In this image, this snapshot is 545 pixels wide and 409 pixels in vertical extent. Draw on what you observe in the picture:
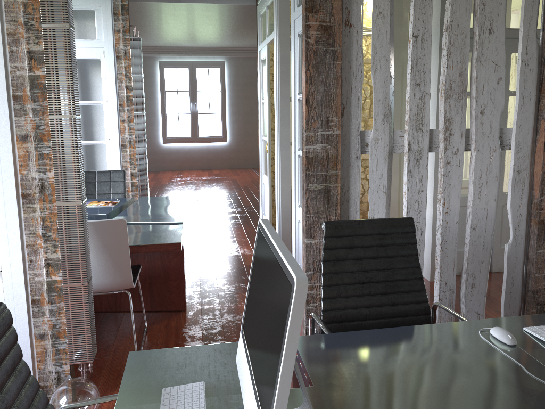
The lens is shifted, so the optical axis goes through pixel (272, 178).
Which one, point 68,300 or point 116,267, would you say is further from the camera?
point 116,267

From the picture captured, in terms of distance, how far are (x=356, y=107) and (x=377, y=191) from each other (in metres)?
0.44

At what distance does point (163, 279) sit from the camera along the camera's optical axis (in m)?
3.53

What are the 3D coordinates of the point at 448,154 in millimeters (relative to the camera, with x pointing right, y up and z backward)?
(910, 121, -2437)

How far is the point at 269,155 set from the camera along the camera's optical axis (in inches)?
205

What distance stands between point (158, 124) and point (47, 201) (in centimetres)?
969

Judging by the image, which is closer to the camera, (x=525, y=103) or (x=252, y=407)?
(x=252, y=407)

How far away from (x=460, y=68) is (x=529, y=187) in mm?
764

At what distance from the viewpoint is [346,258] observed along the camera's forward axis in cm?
205

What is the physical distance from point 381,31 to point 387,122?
17.4 inches

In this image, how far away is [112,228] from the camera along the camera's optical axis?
8.56ft

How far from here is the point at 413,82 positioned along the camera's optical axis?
2.35 meters

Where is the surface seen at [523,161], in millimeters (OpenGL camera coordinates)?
(1343, 91, -2517)

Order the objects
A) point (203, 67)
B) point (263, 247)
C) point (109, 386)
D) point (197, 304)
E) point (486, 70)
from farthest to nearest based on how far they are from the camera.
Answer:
point (203, 67) → point (197, 304) → point (109, 386) → point (486, 70) → point (263, 247)

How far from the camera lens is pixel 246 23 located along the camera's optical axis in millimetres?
8341

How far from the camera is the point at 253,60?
1177 centimetres

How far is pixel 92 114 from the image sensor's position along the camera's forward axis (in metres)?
5.47

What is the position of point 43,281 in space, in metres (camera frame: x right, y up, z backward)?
(-1.09, -0.49, -2.24)

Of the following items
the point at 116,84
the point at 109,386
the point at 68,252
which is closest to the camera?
the point at 68,252

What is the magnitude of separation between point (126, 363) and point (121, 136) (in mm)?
4066

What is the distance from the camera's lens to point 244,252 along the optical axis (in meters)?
5.03

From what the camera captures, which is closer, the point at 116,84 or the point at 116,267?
the point at 116,267

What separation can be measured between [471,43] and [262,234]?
3.49 metres
